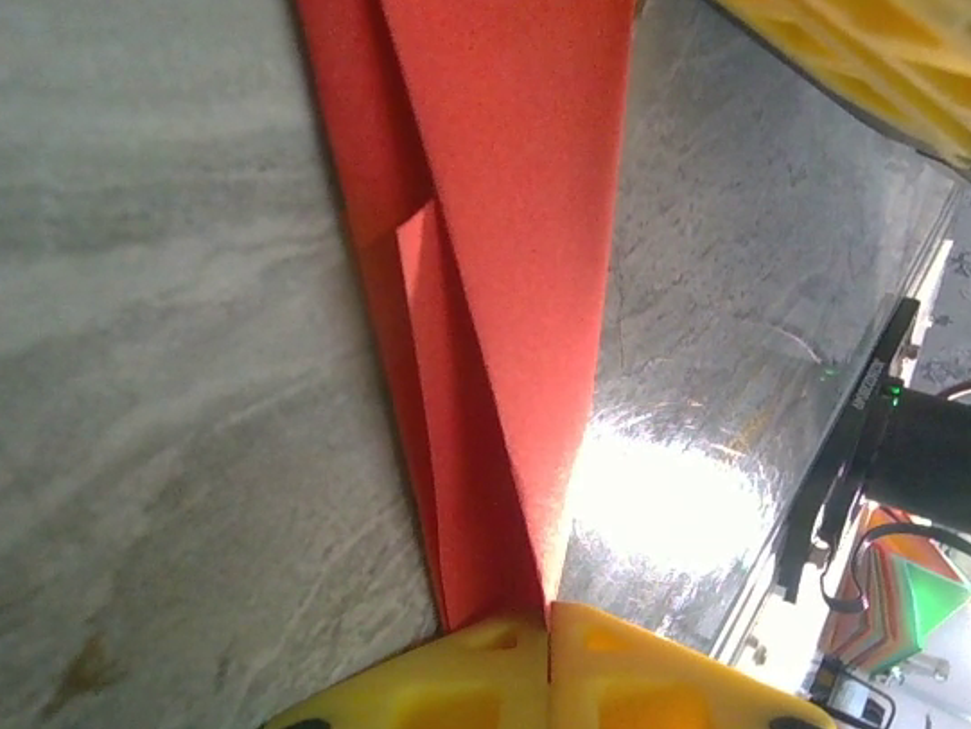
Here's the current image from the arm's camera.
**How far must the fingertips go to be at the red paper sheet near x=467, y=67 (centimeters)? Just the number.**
7.1

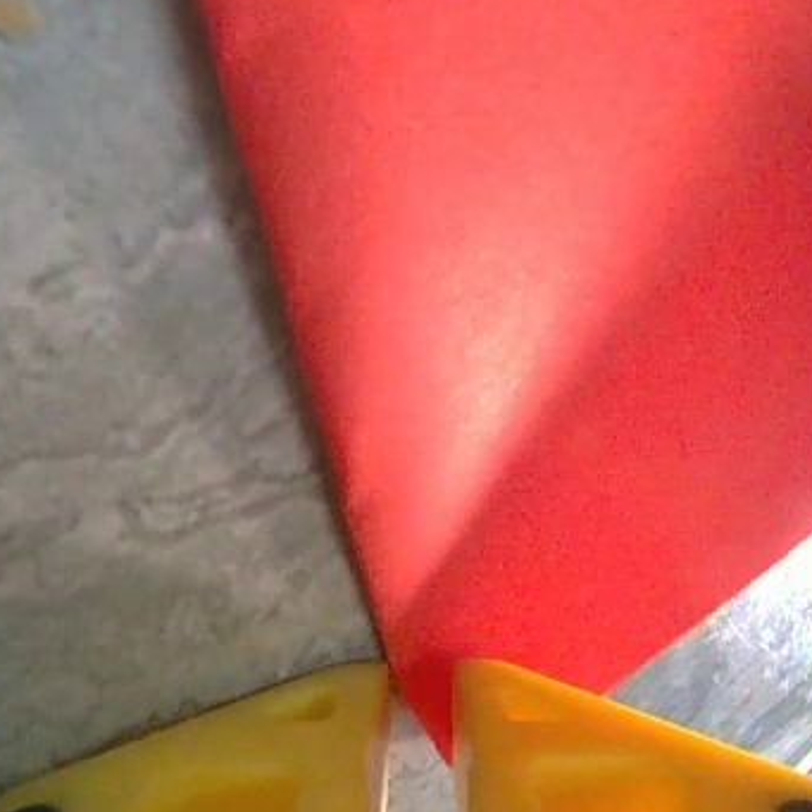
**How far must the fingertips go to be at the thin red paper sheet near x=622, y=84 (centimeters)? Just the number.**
6.2

